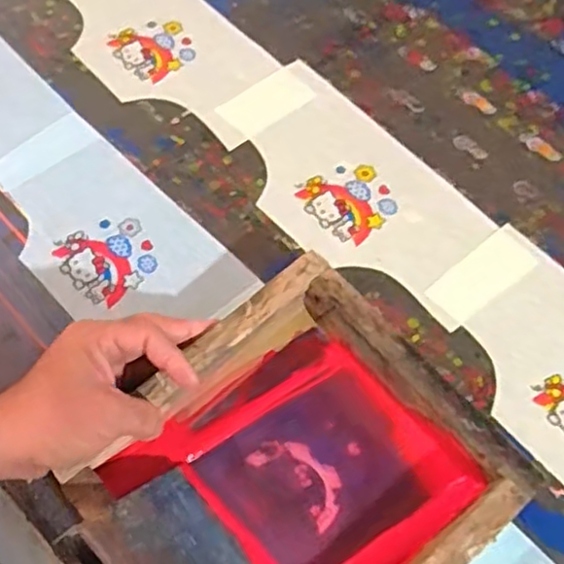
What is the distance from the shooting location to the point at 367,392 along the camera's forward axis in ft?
1.727

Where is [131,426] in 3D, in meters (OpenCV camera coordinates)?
(-0.098, 0.094, 0.431)

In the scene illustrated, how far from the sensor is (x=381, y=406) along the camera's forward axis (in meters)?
0.523

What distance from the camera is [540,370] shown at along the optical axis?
564 mm

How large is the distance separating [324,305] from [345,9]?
0.384 metres

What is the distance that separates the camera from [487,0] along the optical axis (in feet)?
2.600

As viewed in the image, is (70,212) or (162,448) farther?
(70,212)

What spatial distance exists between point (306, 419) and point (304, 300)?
93 mm

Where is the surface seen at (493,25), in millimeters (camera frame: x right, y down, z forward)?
(214, -259, 773)

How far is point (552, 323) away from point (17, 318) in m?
0.440

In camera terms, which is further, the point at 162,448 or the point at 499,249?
the point at 499,249

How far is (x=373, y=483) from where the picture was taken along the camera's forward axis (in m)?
0.498

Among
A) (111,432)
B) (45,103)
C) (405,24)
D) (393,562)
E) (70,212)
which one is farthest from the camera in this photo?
(405,24)

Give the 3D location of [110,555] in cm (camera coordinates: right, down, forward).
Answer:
(-10.4, 16.5, 38.9)

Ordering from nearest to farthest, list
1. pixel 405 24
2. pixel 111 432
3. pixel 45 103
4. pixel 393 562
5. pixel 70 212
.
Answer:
pixel 111 432 → pixel 393 562 → pixel 70 212 → pixel 45 103 → pixel 405 24

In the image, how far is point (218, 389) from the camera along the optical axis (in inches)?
20.62

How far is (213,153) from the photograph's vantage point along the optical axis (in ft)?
2.129

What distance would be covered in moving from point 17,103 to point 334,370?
15.54 inches

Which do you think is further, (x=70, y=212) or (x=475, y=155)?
(x=475, y=155)

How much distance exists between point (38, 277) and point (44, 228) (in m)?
0.049

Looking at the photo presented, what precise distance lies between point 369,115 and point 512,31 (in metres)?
0.198

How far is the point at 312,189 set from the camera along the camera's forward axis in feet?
2.089

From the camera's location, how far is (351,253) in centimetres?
60.6
